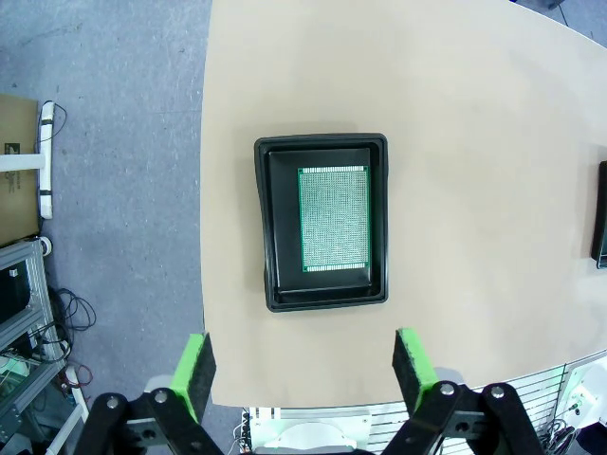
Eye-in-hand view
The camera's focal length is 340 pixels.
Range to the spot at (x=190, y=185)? ~1.221 m.
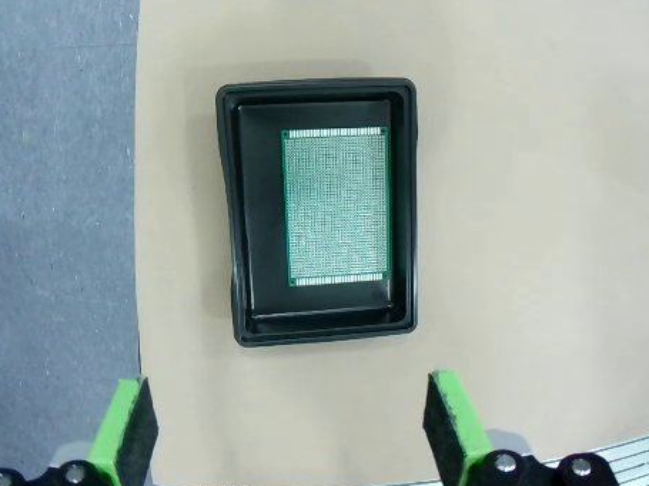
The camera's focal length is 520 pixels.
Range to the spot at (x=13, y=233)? ~1.184 m.
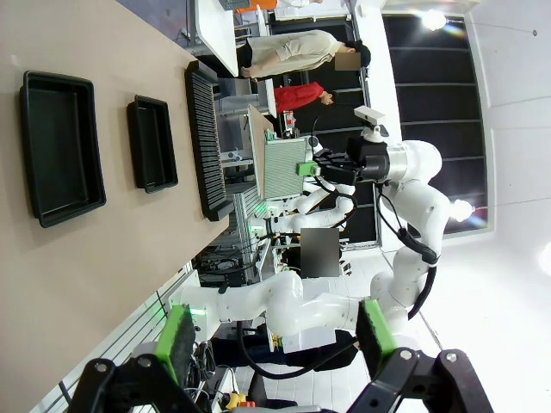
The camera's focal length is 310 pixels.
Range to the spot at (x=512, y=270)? ~3.650 m.
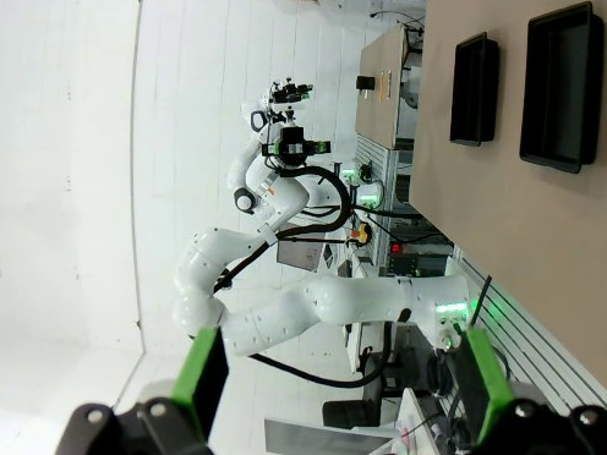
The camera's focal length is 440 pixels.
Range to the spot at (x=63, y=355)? ~3.637 m.
